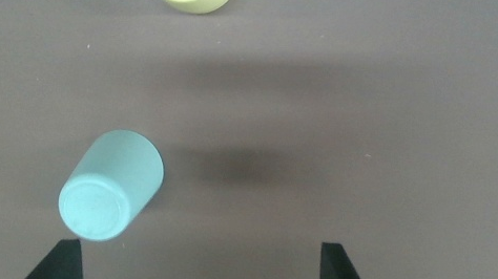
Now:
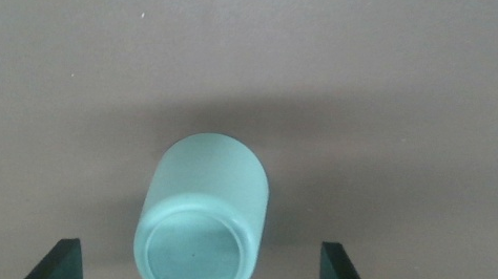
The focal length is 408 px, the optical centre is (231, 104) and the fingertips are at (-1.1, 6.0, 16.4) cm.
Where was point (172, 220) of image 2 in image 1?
[81, 188]
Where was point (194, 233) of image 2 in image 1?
[93, 197]
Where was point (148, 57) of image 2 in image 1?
[90, 74]
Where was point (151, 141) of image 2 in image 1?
[88, 129]
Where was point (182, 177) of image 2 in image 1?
[95, 161]
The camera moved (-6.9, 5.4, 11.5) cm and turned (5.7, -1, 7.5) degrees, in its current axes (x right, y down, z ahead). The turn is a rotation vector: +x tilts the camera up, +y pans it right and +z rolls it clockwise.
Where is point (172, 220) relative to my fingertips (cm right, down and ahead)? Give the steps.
Match in image 1: (81, 188)
Lens distortion: small
With the camera's turn undone = (81, 188) rotated by (-5.7, 1, -7.5) degrees = (100, 250)
Parallax in x = 100 − 172 = -72 px
Pixels from centre = 100 − 231 = -131 px
Depth = (focal length × move right − pixels from centre × move ahead) ÷ parallax = (408 × (-6.9) − (-131) × 11.5) ÷ (-72) = (-2815.2 − (-1506.5)) ÷ (-72) = -1308.7 ÷ (-72) = 18.2 cm
Right of the camera = (x − centre x) × depth ÷ focal length = (172 − 231) × 18.2 ÷ 408 = -2.6 cm
Down from the camera = (y − centre y) × depth ÷ focal length = (220 − 104) × 18.2 ÷ 408 = 5.2 cm
From the fingertips = (right, down, depth) − fingertips = (-2.6, 5.2, 18.2) − (-1.1, 6.0, 16.4) = (-1.5, -0.8, 1.8) cm
Between the fingers? no
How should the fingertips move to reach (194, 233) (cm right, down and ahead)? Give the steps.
Match in image 1: (93, 197)
Lens distortion: small
With the camera's turn undone = (93, 197) rotated by (-5.7, 1, -7.5) degrees = (113, 258)
Parallax in x = 113 − 194 = -81 px
Pixels from centre = 113 − 231 = -118 px
Depth = (focal length × move right − pixels from centre × move ahead) ÷ parallax = (408 × (-6.9) − (-118) × 11.5) ÷ (-81) = (-2815.2 − (-1357)) ÷ (-81) = -1458.2 ÷ (-81) = 18.0 cm
Right of the camera = (x − centre x) × depth ÷ focal length = (194 − 231) × 18.0 ÷ 408 = -1.6 cm
Down from the camera = (y − centre y) × depth ÷ focal length = (233 − 104) × 18.0 ÷ 408 = 5.7 cm
From the fingertips = (right, down, depth) − fingertips = (-1.6, 5.7, 18.0) − (-1.1, 6.0, 16.4) = (-0.5, -0.3, 1.6) cm
Between the fingers? no
